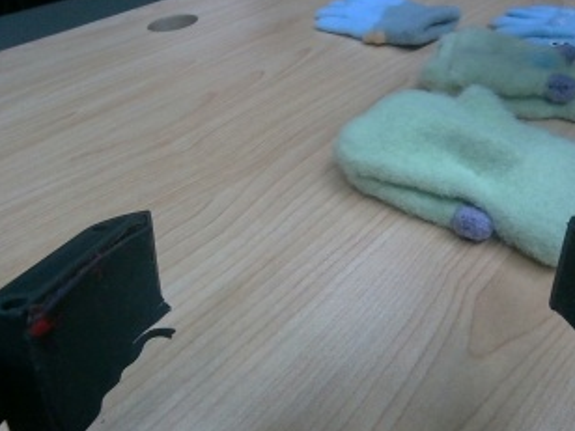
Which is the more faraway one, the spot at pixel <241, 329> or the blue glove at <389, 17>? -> the blue glove at <389, 17>
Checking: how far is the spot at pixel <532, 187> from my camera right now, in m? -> approx. 0.149 meters
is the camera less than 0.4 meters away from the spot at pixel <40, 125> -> yep
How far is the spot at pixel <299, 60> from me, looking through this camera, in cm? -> approx. 30.5 centimeters
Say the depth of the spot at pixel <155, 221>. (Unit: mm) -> approx. 191 millimeters
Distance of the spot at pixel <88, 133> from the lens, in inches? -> approx. 10.3 inches
